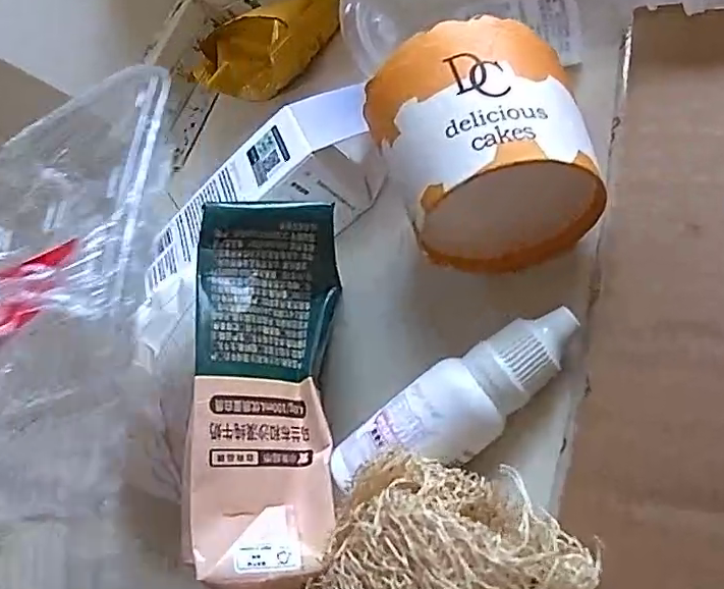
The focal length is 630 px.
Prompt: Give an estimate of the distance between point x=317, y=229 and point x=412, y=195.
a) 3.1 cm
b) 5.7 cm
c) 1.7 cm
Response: a) 3.1 cm

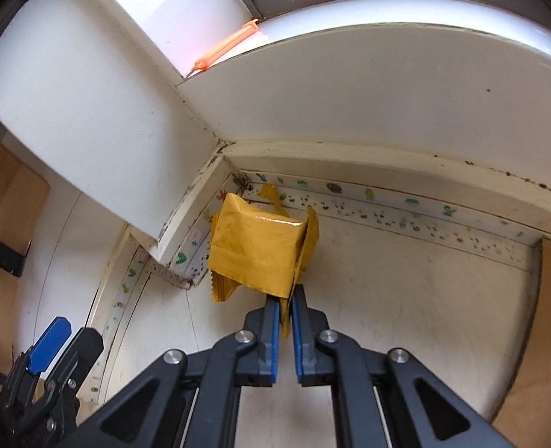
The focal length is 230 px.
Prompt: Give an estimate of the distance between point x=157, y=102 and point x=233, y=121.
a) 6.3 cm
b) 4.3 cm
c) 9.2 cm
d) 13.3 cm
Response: a) 6.3 cm

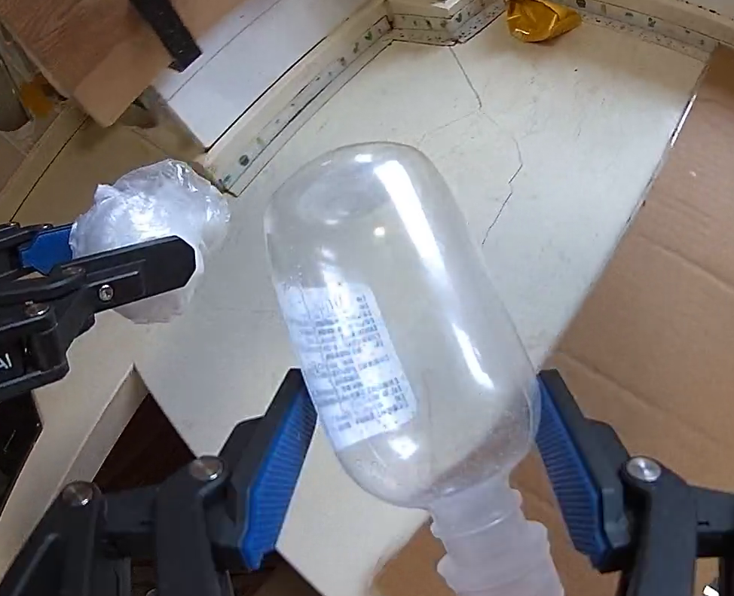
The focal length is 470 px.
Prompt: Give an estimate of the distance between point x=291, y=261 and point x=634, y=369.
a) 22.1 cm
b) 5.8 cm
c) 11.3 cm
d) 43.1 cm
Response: a) 22.1 cm

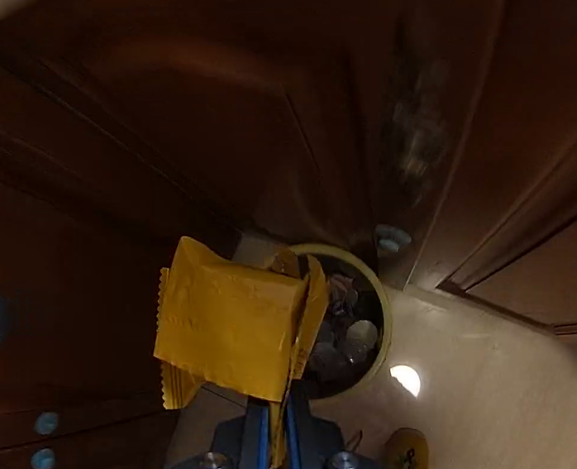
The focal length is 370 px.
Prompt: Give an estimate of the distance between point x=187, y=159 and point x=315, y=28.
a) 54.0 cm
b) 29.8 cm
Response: b) 29.8 cm

